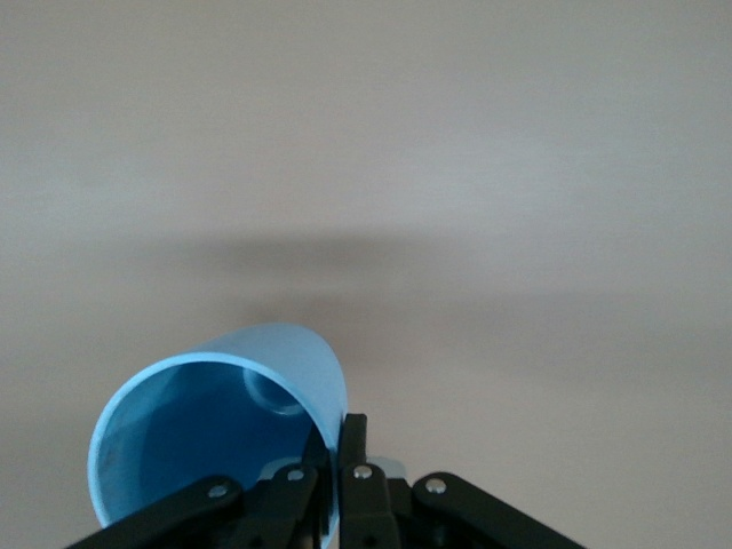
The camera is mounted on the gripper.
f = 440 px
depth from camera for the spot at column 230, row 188 36.8 cm
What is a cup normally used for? Holding drinks
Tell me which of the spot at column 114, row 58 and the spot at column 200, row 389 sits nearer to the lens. the spot at column 200, row 389
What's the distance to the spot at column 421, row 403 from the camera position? 38.0 cm
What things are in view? A blue cup and a black gripper
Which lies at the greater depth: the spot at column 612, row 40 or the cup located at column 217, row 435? the spot at column 612, row 40
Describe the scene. A black gripper with metal screws reaches in from the bottom edge, with one finger inside a light blue cup and another outside it. The cup is tipped so its open end is visible. Behind them is a plain, pale greyish surface with soft shadows.
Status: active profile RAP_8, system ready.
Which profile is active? RAP_8
